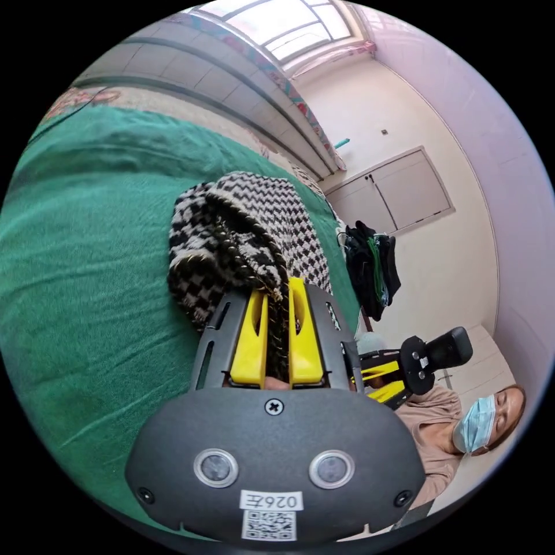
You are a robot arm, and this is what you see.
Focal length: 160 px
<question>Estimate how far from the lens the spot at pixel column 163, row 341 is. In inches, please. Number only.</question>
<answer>6.3</answer>
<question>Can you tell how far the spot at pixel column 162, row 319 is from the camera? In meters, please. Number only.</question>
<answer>0.169</answer>
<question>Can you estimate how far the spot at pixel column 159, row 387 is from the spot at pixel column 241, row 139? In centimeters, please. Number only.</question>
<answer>83.5</answer>
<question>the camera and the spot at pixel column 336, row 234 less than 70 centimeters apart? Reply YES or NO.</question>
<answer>NO</answer>
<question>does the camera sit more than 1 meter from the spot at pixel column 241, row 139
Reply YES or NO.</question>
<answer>NO</answer>
